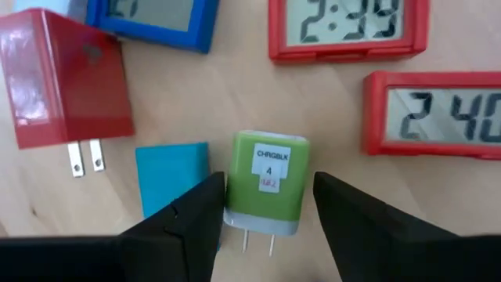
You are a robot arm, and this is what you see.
To avoid the blue clock at column 173, row 23, the gripper should sidestep right.
The side of the image the red clock at column 324, row 30 must move toward to reach the red charger at column 61, row 56 is the left.
The displacement taking the red charger at column 61, row 56 to the green charger at column 268, row 169, expressed in the camera's left/right, up/down and forward/back, is 8.2 centimeters right, 4.4 centimeters down and 0.7 centimeters back.
